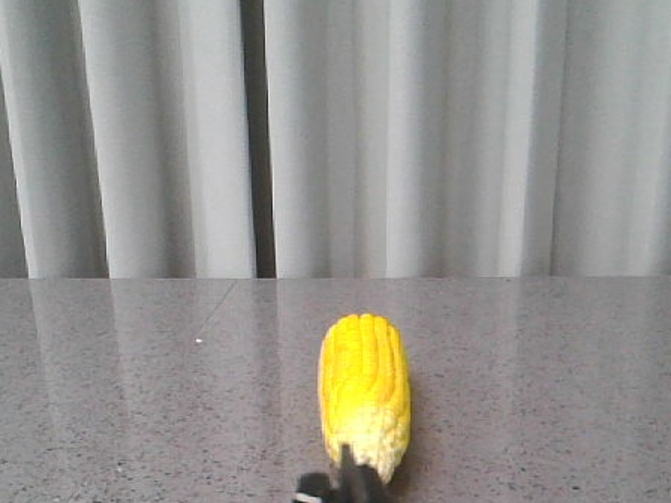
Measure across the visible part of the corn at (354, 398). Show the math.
Physical size: about 4.6 cm
Endpoints: (318, 398), (411, 398)
Size in pixels = 411 - 318 = 93 px
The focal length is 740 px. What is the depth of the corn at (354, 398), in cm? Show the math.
Distance = focal length * physical size / size in pixels = 740 * 4.6 / 93 = 36.6 cm
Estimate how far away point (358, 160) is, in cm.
73.6
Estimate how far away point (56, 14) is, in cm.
71.6
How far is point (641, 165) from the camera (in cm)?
71.2
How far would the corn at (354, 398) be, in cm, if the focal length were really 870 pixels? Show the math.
Distance = focal length * physical size / size in pixels = 870 * 4.6 / 93 = 43.0 cm
